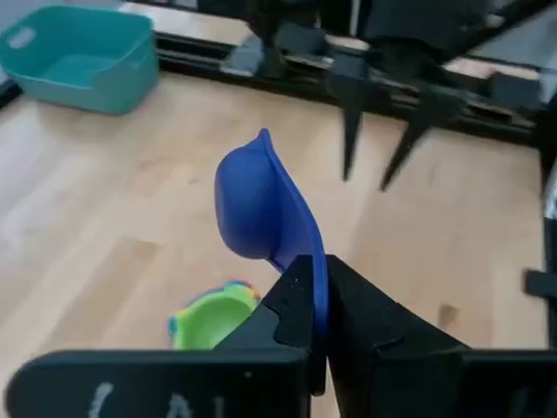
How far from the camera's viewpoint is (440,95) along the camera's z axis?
24.6 cm

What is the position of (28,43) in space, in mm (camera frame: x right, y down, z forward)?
(-368, -244, 554)

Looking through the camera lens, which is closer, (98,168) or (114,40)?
(98,168)

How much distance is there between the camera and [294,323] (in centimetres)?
6.6

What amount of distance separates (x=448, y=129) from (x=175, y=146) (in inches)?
13.95

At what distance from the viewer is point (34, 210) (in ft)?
1.414

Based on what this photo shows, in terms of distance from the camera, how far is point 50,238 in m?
0.406

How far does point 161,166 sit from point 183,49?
0.783 ft

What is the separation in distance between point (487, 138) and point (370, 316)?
0.488m

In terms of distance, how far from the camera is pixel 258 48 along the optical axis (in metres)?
0.573

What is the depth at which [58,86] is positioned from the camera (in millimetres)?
496

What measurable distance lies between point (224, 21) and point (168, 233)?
0.436 meters

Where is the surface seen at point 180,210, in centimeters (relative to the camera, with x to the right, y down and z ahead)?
(-11.0, 0.2, 42.2)

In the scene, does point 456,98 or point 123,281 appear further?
point 123,281

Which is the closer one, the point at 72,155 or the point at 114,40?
the point at 72,155

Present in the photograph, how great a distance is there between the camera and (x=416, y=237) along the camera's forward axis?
15.28 inches

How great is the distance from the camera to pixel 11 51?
53.1 centimetres

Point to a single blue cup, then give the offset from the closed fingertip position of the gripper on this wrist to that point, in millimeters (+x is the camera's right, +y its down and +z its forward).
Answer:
(257, 209), offset (-19, -20, 23)

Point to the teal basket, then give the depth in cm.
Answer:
(77, 52), 60.4 cm
